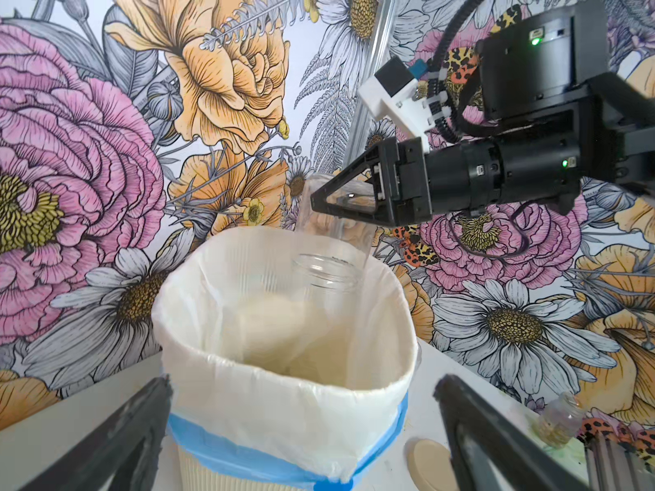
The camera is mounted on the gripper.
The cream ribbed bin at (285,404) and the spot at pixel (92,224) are 0.368 metres apart.
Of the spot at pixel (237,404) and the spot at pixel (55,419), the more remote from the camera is the spot at pixel (55,419).
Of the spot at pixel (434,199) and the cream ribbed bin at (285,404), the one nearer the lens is the cream ribbed bin at (285,404).
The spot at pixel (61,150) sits 0.308 metres from the camera.
